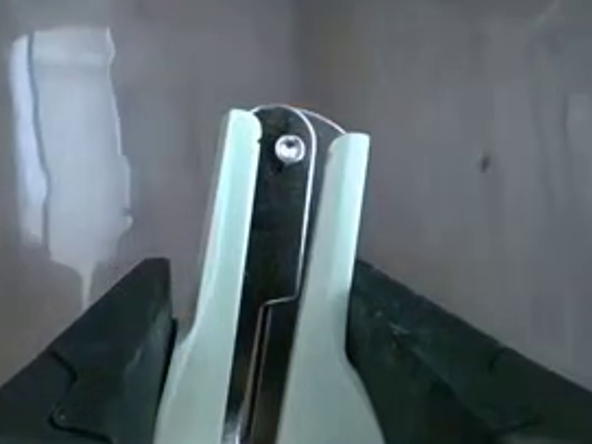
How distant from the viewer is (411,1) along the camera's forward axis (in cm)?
16.0

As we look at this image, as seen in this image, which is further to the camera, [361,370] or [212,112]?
[212,112]

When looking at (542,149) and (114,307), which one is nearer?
(114,307)

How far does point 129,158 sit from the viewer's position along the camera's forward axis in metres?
0.151

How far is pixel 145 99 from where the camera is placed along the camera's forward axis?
15.1 centimetres

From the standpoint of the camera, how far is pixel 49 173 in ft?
0.485

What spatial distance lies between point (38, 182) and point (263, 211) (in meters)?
0.069

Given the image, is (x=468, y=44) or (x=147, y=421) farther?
(x=468, y=44)

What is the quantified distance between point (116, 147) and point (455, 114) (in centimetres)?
7.5

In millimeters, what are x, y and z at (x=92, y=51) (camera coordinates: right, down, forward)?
(-45, -38, 149)

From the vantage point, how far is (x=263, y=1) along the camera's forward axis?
155 mm

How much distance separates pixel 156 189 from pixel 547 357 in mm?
92

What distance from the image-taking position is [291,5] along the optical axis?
15.6 centimetres

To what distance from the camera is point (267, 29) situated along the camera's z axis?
0.155 m

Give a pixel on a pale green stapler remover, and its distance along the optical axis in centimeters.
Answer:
(267, 320), 10.2 centimeters

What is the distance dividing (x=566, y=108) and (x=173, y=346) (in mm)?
111

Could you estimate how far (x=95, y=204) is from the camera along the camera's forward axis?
149 millimetres

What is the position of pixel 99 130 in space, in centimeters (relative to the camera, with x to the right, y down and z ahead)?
(-4.3, -2.0, 15.0)
